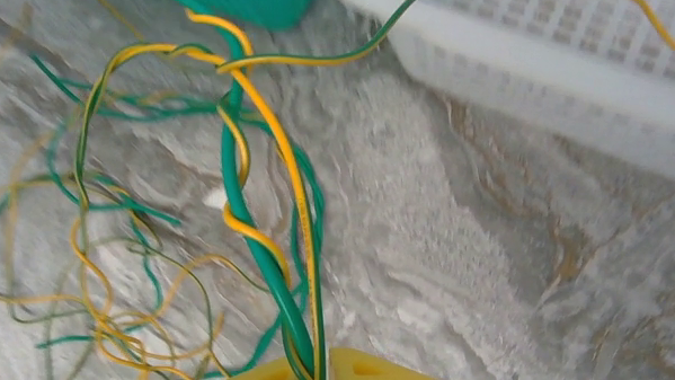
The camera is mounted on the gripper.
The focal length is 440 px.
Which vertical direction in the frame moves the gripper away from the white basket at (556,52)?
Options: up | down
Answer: down
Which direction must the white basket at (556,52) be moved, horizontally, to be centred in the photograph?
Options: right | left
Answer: left
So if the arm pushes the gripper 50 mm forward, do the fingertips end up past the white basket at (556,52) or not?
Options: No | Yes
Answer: No
